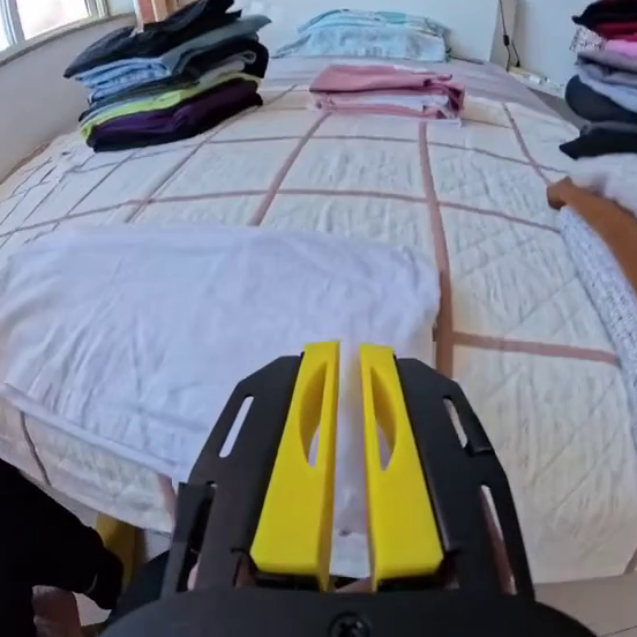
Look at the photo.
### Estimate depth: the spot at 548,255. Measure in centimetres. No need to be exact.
around 31 cm

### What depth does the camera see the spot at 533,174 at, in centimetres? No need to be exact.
around 43 cm

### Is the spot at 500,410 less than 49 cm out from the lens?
yes

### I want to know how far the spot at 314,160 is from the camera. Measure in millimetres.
around 457 mm

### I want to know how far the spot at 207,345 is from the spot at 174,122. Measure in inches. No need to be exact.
around 24 in

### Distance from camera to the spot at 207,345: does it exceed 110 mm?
yes

